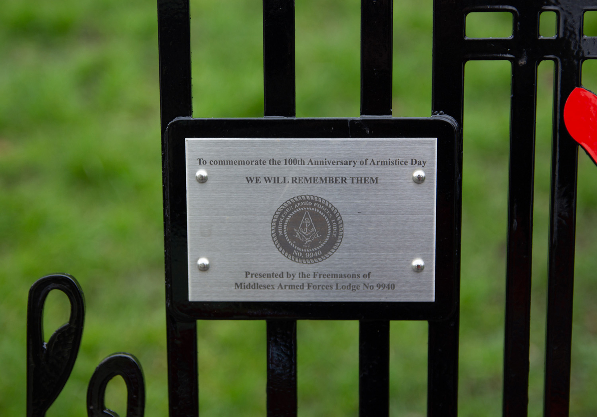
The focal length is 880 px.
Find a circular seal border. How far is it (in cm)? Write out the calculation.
Pixel: (286, 219)
Edge pixels: (271, 229), (343, 228)
Apparent size = √((343 - 271)² + (229 - 228)²) = 72 px
Physical size ≈ 4.3 cm
Distance = focal length · physical size / apparent size = 880 · 4.3 / 72 = 52.6 cm
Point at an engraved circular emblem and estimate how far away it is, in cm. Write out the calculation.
Pixel: (307, 229)
Edge pixels: (271, 225), (343, 233)
Apparent size = √((343 - 271)² + (233 - 225)²) = 72 px
Physical size ≈ 4.4 cm
Distance = focal length · physical size / apparent size = 880 · 4.4 / 72 = 53.8 cm
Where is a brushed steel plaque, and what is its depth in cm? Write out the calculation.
Pixel: (310, 219)
Edge pixels: (187, 219), (434, 219)
Apparent size = 434 - 187 = 247 px
Physical size ≈ 15.0 cm
Distance = focal length · physical size / apparent size = 880 · 15.0 / 247 = 53.4 cm
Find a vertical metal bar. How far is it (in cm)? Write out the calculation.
Pixel: (520, 219)
Edge pixels: (517, 416), (526, 3)
Apparent size = √((526 - 517)² + (416 - 3)²) = 413 px
Physical size ≈ 25.7 cm
Distance = focal length · physical size / apparent size = 880 · 25.7 / 413 = 54.8 cm
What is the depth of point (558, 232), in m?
0.552
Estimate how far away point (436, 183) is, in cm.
53.2
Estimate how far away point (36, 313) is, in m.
0.547
